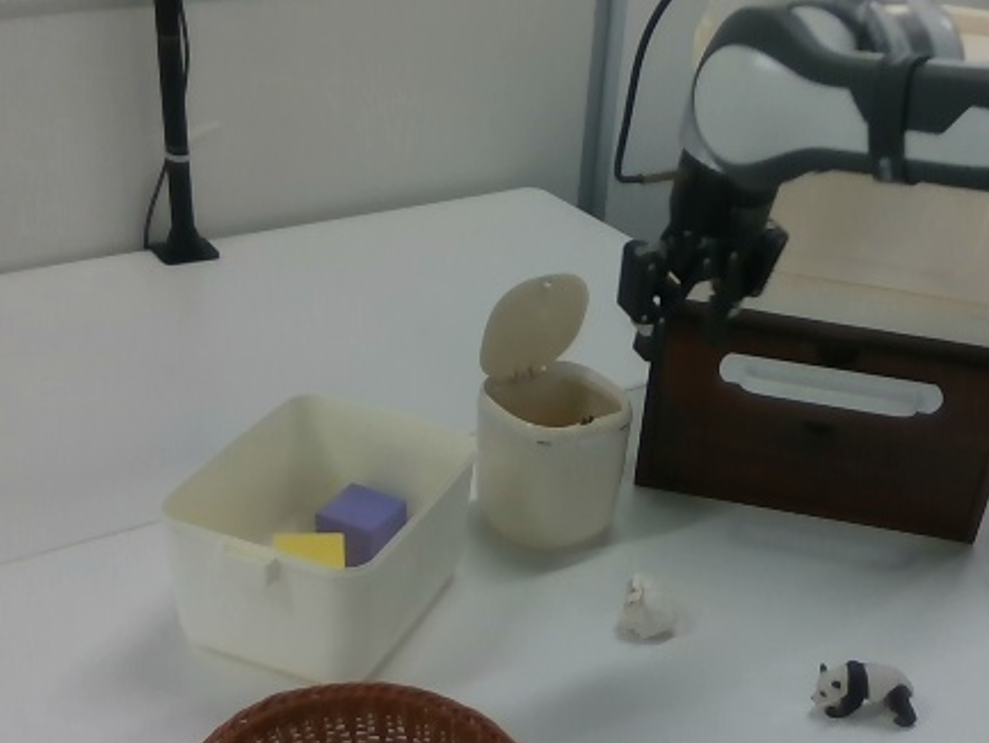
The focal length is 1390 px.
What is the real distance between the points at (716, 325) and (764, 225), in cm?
12.2
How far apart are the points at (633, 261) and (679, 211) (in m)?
0.048
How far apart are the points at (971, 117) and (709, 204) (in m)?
0.290
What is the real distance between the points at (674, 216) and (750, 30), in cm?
22.5
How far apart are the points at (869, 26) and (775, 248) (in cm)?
26.7
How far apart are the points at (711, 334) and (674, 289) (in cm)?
9.0
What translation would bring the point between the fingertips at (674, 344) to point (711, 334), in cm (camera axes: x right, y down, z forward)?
3.0, -0.8, 0.9
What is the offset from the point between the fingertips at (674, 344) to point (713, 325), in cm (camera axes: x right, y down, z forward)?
3.1, -1.5, 0.3
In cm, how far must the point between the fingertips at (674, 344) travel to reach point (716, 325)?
3.6
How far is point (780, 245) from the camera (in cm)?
106.7
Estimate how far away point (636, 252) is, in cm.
100.7
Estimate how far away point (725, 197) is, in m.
0.973
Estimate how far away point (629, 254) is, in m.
1.014
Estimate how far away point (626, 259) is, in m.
1.019
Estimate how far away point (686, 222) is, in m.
0.999
